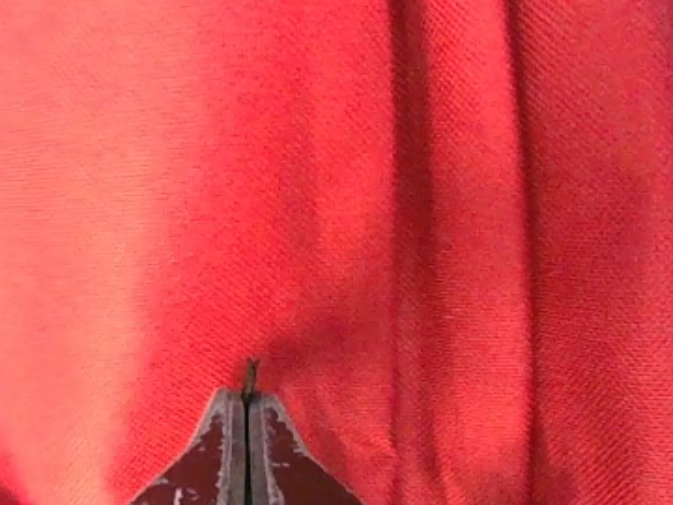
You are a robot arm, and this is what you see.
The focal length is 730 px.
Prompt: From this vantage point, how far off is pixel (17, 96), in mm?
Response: Around 190 mm.

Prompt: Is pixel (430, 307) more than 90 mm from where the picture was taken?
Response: Yep.

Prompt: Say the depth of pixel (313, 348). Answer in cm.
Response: Around 18.2 cm.

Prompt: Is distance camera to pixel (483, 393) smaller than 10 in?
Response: Yep.

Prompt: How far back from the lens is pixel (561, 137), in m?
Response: Around 0.170 m.

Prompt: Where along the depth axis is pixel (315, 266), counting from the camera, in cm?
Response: Around 18.0 cm.

